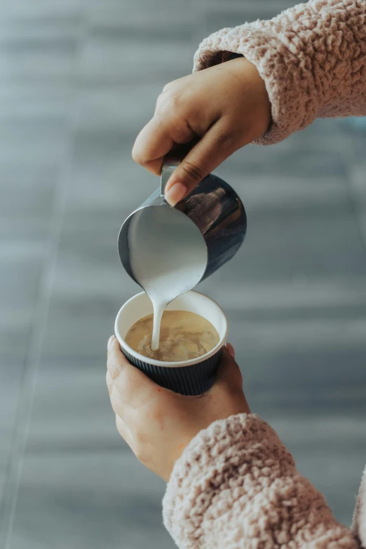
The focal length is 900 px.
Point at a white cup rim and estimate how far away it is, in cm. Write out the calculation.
Location: (163, 362)
Opposite edges: (117, 339), (225, 340)
Span in pixels = √((225 - 117)² + (340 - 339)²) = 108 px
Real span ≈ 7.8 cm
Distance from the camera = focal length · real span / span in pixels = 900 · 7.8 / 108 = 65.0 cm
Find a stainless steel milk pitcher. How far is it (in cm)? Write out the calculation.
Location: (200, 212)
Opposite edges: (125, 221), (245, 218)
Span in pixels = √((245 - 125)² + (221 - 218)²) = 120 px
Real span ≈ 8.4 cm
Distance from the camera = focal length · real span / span in pixels = 900 · 8.4 / 120 = 63.0 cm
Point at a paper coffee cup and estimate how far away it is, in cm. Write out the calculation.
Location: (180, 370)
Opposite edges: (125, 303), (214, 377)
Span in pixels = √((214 - 125)² + (377 - 303)²) = 116 px
Real span ≈ 8.6 cm
Distance from the camera = focal length · real span / span in pixels = 900 · 8.6 / 116 = 66.7 cm
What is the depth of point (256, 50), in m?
0.63
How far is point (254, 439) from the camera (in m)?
0.60
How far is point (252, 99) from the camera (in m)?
0.63
